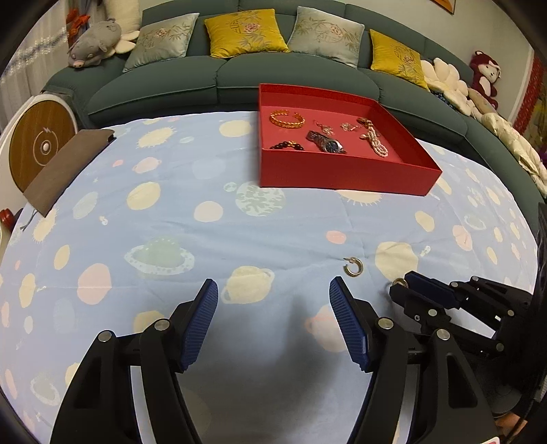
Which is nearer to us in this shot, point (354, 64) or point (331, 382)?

point (331, 382)

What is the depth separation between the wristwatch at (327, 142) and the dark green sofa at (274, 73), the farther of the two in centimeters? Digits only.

40.1

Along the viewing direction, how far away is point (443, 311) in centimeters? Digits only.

10.8

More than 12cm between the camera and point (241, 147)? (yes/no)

yes

